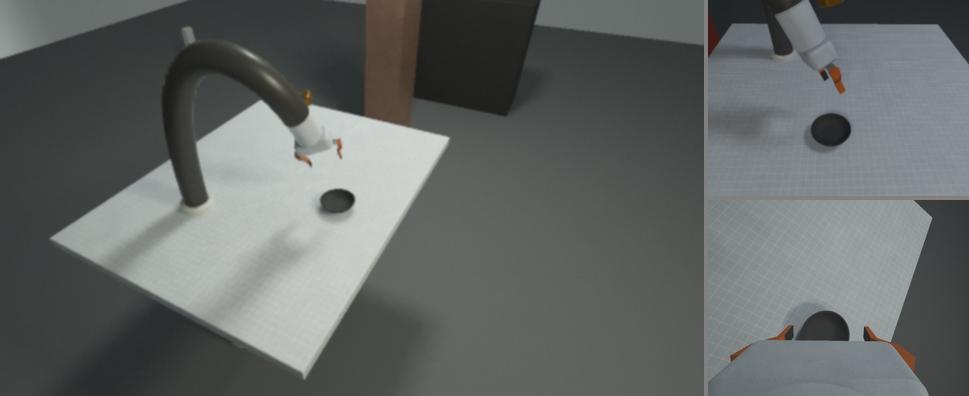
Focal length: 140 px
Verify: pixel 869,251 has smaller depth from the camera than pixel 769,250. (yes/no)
No
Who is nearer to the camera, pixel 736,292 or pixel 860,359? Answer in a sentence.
The nearer one is pixel 860,359.
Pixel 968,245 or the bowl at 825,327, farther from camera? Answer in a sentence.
Pixel 968,245 is the more distant one.
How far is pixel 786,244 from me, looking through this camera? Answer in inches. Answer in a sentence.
I'd say 11.1 inches.
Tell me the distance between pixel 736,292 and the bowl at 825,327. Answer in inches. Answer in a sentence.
That's roughly 6.9 inches.
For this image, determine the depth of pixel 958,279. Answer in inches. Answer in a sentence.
I'd say 62.3 inches.
